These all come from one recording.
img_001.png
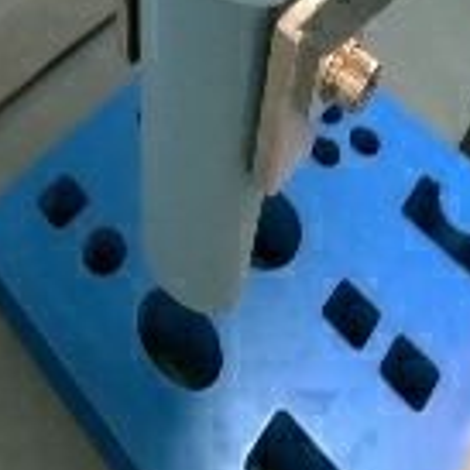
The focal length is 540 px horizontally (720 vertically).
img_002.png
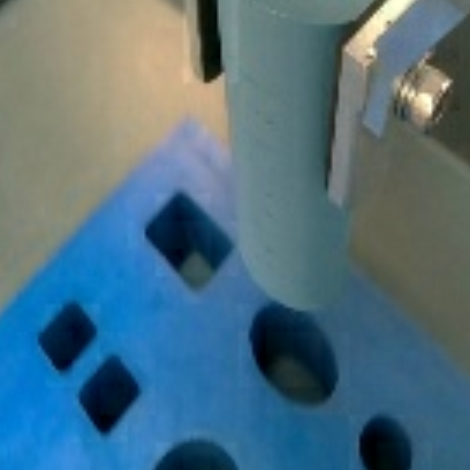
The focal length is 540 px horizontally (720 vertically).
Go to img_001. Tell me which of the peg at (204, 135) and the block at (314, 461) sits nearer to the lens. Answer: the peg
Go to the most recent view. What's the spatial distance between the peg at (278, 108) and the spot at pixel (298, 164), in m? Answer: 0.014 m
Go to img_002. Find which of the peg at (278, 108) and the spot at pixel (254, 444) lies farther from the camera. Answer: the spot at pixel (254, 444)
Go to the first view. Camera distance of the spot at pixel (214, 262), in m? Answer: 0.169 m
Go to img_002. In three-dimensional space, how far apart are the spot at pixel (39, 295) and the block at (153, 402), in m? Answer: 0.076 m
